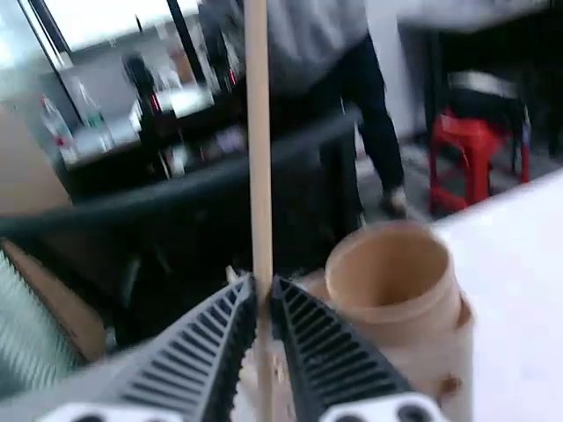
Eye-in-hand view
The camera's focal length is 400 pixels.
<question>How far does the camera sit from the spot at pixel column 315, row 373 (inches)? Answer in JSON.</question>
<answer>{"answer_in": 3.6}</answer>
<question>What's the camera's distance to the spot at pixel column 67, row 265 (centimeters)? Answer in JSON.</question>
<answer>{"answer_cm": 56.9}</answer>
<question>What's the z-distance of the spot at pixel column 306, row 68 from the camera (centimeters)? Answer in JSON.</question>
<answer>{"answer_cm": 155.3}</answer>
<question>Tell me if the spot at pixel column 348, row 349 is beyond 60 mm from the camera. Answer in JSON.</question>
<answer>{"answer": true}</answer>
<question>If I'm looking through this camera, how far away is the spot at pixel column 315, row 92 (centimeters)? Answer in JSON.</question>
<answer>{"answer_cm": 165.0}</answer>
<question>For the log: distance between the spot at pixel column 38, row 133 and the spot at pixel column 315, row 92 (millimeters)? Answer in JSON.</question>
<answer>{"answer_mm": 1036}</answer>
